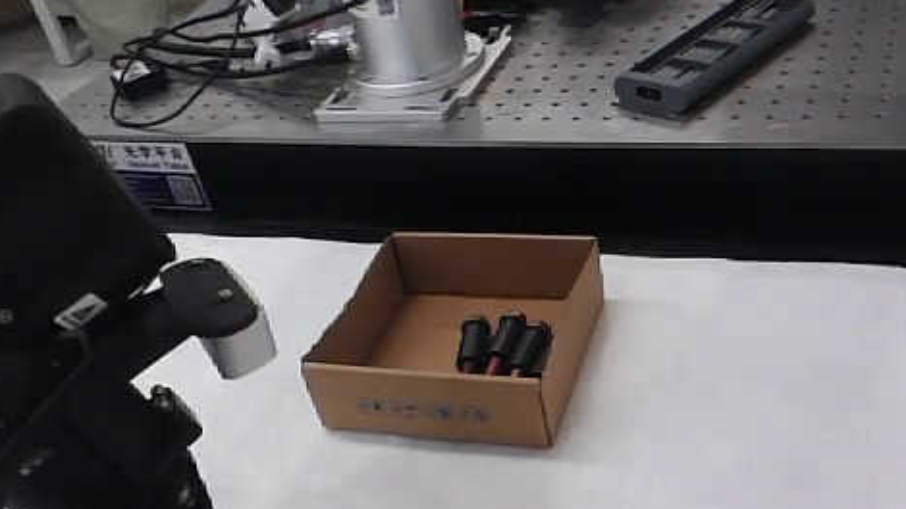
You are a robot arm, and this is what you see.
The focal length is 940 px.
how wide would u say the brown cardboard box @ 425,407 is
[m] Roughly is fine. Format: JSON -> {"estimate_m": 0.16}
Can you tell how far the brown cardboard box @ 425,407 is from the camera? [m] Roughly is fine. Format: JSON -> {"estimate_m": 0.54}
